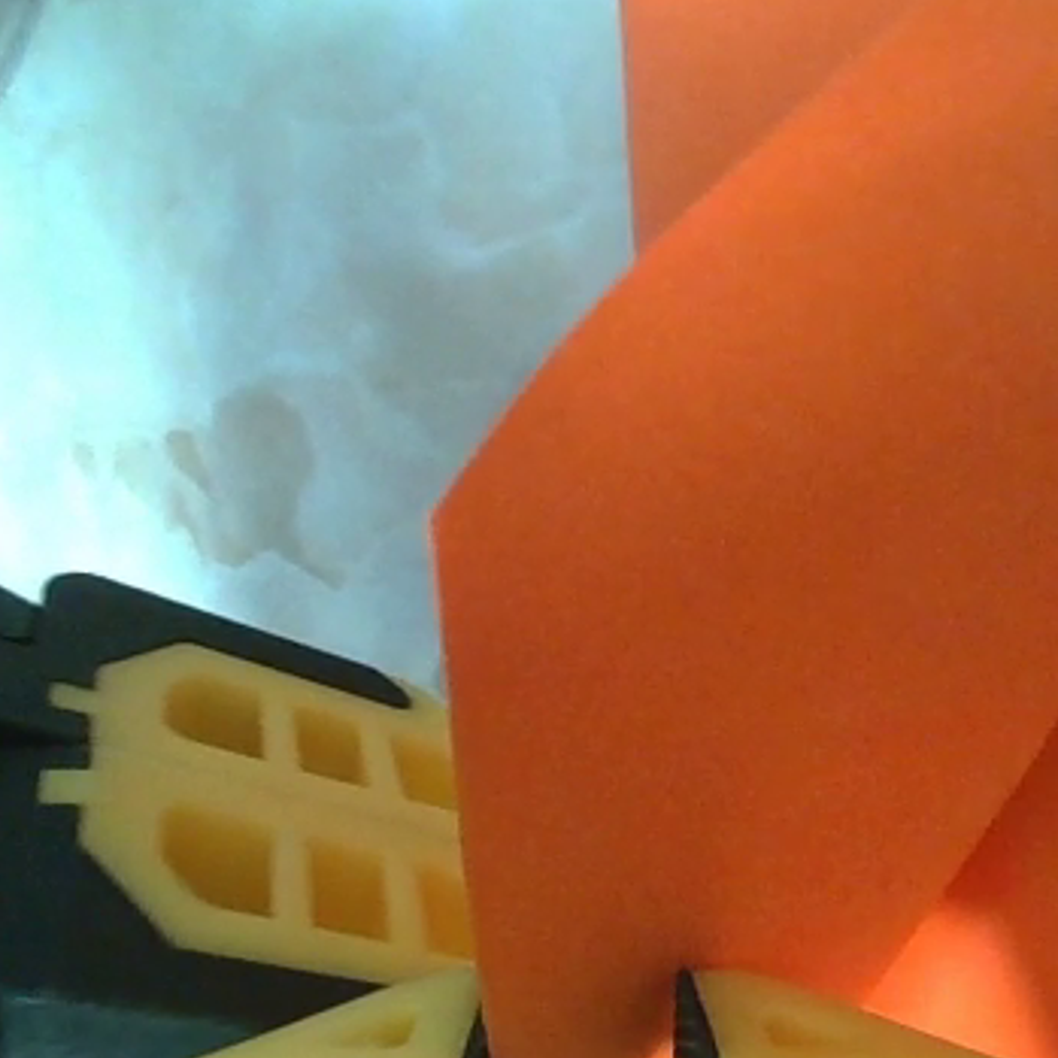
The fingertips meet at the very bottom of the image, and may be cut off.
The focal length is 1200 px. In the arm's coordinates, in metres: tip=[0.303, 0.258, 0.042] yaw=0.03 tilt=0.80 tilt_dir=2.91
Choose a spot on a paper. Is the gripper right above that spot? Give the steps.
Paper: pixel (980, 444)
Going straight down, the gripper lands at: (593, 1027)
Error right in the image: about 0.019 m
Error up in the image: about 0.046 m
Image right, in the arm's axes = (cos(yaw), sin(yaw)) = (cos(0.03), sin(0.03)) = (1.000, 0.030)
Image up, in the arm's axes = (-sin(yaw), cos(yaw)) = (-0.030, 1.000)
Move = error right * image right + error up * image up = 0.019 * (1.000, 0.030) + 0.046 * (-0.030, 1.000) = (0.018, 0.047) m
Target = tip + move = (0.303, 0.258) + (0.018, 0.047) = (0.321, 0.305) m
Distance to move = sqrt(0.018^2 + 0.047^2) = 0.050 m
Lined up (within 0.02 m)? 0.050 >= 0.02, so no
